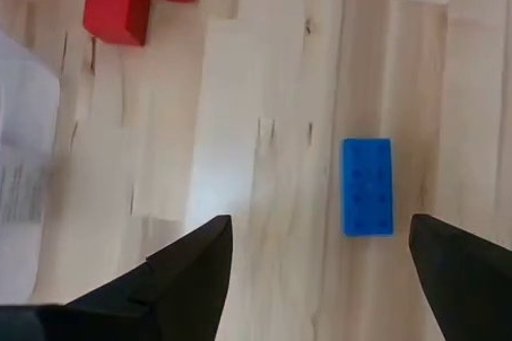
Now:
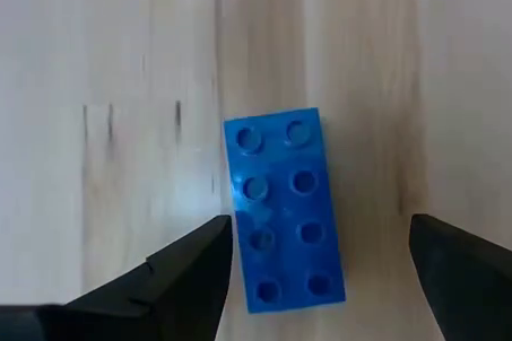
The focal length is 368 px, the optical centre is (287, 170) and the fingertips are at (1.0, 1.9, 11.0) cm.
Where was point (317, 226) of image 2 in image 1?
[384, 196]
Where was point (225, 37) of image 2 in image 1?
[339, 90]
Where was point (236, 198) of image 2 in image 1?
[348, 177]
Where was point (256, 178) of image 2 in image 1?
[359, 170]
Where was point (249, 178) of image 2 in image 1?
[355, 170]
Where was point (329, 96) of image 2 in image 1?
[392, 125]
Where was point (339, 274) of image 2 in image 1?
[391, 220]
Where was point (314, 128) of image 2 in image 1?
[388, 149]
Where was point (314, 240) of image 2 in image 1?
[383, 201]
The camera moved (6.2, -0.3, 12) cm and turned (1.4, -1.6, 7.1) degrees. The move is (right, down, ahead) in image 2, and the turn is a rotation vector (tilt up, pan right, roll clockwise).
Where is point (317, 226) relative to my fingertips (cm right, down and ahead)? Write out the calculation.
Match in image 1: (384, 196)
Lens distortion: small
Corrected for the turn = (384, 196) rotated by (-1.4, 1.6, -7.1) degrees = (398, 192)
Shift in x = 398 - 317 = 81 px
Pixels from centre = 398 - 287 = 111 px
Depth = (focal length · move right - pixels from centre · move ahead) / shift = (368 · 6.2 - 111 · 12) / 81 = (2281.6 - 1332) / 81 = 949.6 / 81 = 11.7 cm
Right of the camera = (x - centre x) · depth / focal length = (317 - 287) · 11.7 / 368 = 1.0 cm
Down from the camera = (y - centre y) · depth / focal length = (226 - 170) · 11.7 / 368 = 1.8 cm
Offset = (right, down, depth) - fingertips = (1.0, 1.8, 11.7) - (1.0, 1.9, 11.0) = (0.0, -0.1, 0.7) cm
If I closed now, would that point be between the fingertips? maybe
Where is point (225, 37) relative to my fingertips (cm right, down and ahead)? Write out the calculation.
Match in image 1: (339, 90)
Lens distortion: small
Corrected for the turn = (339, 90) rotated by (-1.4, 1.6, -7.1) degrees = (339, 93)
Shift in x = 339 - 225 = 114 px
Pixels from centre = 339 - 287 = 52 px
Depth = (focal length · move right - pixels from centre · move ahead) / shift = (368 · 6.2 - 52 · 12) / 114 = (2281.6 - 624) / 114 = 1657.6 / 114 = 14.5 cm
Right of the camera = (x - centre x) · depth / focal length = (225 - 287) · 14.5 / 368 = -2.4 cm
Down from the camera = (y - centre y) · depth / focal length = (37 - 170) · 14.5 / 368 = -5.2 cm
Offset = (right, down, depth) - fingertips = (-2.4, -5.2, 14.5) - (1.0, 1.9, 11.0) = (-3.4, -7.1, 3.5) cm
If I closed now, would that point be between the fingertips? no
